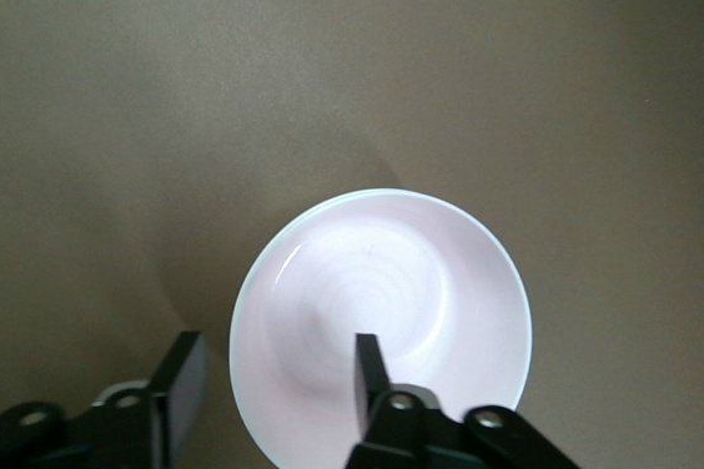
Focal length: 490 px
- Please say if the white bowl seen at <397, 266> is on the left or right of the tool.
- right
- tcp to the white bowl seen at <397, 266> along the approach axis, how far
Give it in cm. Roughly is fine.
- 6 centimetres
